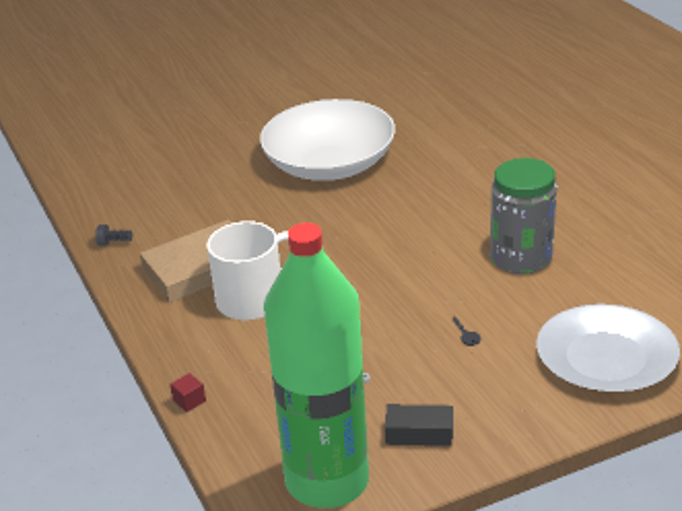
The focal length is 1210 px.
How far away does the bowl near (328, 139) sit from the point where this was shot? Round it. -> Approx. 181 centimeters
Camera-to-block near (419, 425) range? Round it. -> Approx. 129 centimeters
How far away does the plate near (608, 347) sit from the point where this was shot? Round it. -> Approx. 141 centimeters
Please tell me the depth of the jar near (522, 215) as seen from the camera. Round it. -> Approx. 147 centimeters
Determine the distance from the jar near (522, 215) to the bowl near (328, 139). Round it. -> Approx. 43 centimeters
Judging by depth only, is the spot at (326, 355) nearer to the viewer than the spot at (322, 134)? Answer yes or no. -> Yes
